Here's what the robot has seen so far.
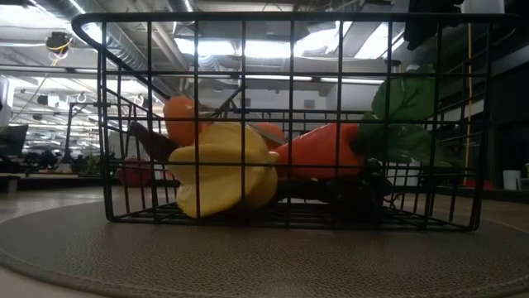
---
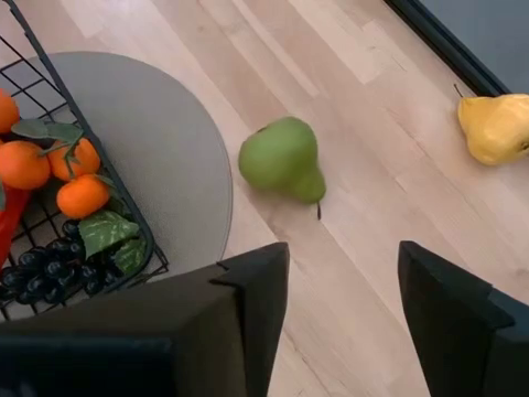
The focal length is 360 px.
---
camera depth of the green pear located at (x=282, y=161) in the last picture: 13 inches.
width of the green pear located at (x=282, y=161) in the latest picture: 3 inches.
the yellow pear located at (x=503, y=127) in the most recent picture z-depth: 14 inches.
